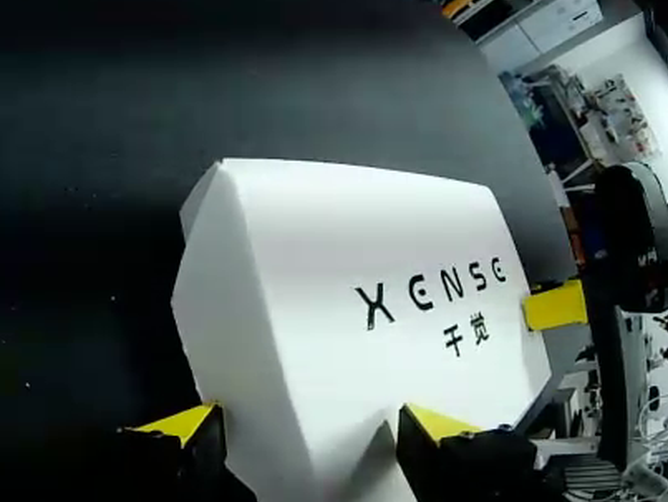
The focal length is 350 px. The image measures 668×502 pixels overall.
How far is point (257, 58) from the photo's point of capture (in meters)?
0.193

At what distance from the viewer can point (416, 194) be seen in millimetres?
165

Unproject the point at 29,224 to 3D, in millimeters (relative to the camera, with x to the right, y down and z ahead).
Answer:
(-111, -13, 92)

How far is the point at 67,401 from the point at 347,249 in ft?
0.371

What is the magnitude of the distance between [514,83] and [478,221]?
3.754 m

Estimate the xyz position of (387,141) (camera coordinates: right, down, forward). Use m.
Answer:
(0.038, -0.079, 0.242)

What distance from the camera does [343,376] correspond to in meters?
0.106

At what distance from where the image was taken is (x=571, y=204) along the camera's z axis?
3.511 m

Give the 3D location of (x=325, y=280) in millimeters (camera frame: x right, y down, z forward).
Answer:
(-3, 10, 114)

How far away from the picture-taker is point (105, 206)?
114 mm

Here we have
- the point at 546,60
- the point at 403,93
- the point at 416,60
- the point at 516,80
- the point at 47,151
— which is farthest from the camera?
the point at 546,60

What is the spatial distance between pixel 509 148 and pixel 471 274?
14.68 inches

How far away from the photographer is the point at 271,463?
0.316ft

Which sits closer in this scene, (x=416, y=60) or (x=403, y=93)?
(x=403, y=93)

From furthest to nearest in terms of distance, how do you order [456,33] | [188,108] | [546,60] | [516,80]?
[546,60]
[516,80]
[456,33]
[188,108]

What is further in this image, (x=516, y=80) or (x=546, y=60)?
(x=546, y=60)

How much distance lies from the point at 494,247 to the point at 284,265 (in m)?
0.148

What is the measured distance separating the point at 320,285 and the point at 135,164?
0.093 metres

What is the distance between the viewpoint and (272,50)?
0.205 meters

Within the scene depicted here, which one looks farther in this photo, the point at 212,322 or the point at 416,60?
the point at 416,60

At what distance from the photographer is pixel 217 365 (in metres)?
0.107

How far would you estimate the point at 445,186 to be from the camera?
186mm
